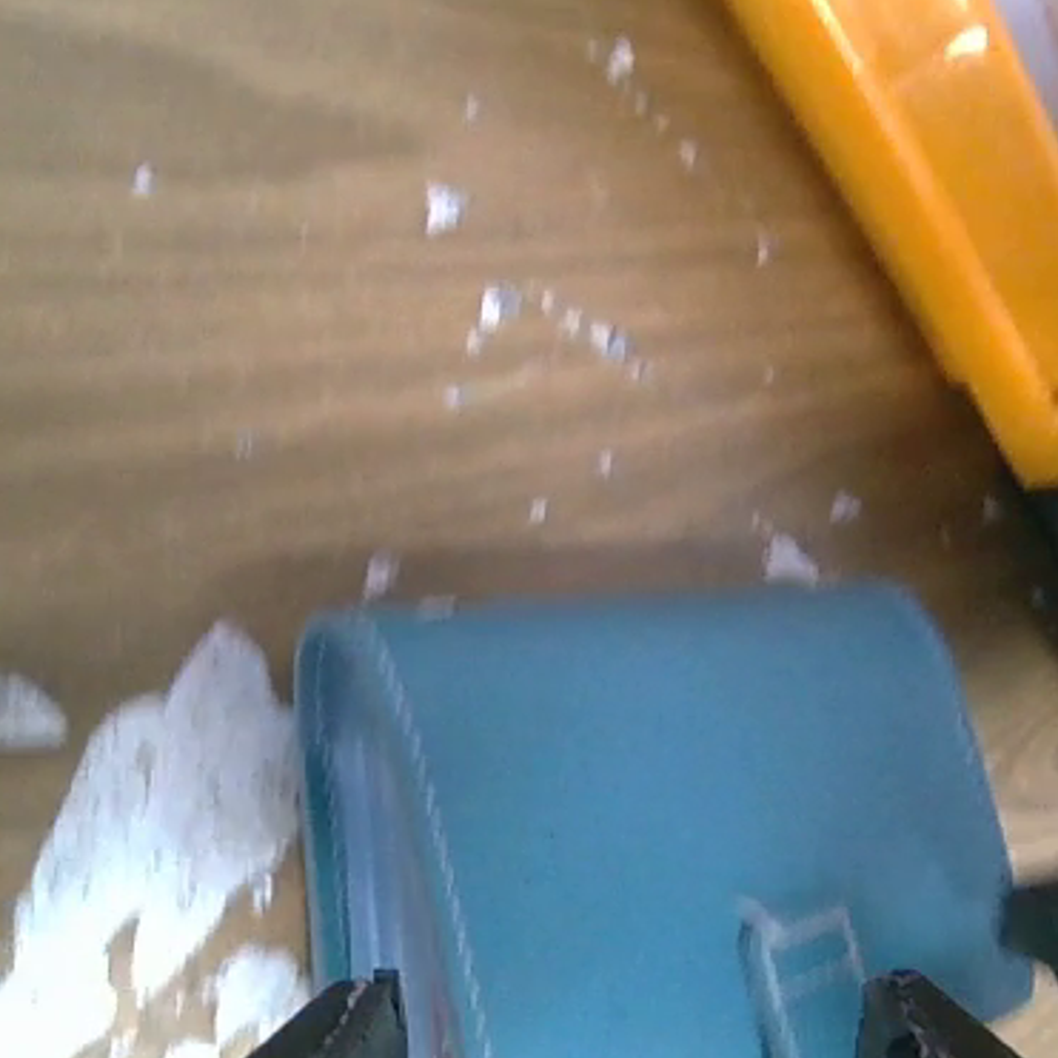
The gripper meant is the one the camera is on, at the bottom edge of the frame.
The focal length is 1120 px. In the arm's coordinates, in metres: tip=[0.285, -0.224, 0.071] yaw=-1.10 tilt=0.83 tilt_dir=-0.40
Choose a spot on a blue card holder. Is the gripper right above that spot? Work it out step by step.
Blue card holder: at (634, 834)
Spot straight below the gripper: (448, 980)
Gap right in the picture ≈ 0.027 m
Gap up in the picture ≈ 0.013 m
Picture right, in the arm's axes = (cos(yaw), sin(yaw)) = (cos(-1.10), sin(-1.10)) = (0.454, -0.891)
Picture up, in the arm's axes = (-sin(yaw), cos(yaw)) = (0.891, 0.454)
Move = gap right × picture right + gap up × picture up = 0.027 × (0.454, -0.891) + 0.013 × (0.891, 0.454) = (0.024, -0.018) m
Target = tip + move = (0.285, -0.224) + (0.024, -0.018) = (0.309, -0.242) m
Distance to move = √(0.024² + (-0.018)²) = 0.030 m
Lined up (within 0.02 m)? 0.030 ≥ 0.02, so no
